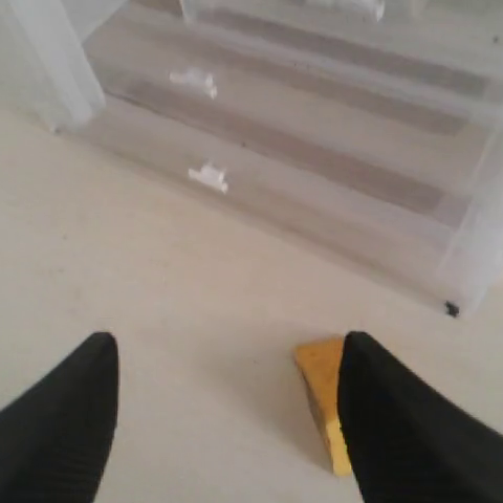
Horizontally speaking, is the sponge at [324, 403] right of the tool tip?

Yes

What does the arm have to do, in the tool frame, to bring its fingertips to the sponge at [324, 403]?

Right: 1.8 inches / down: 3.9 inches / forward: 4.2 inches

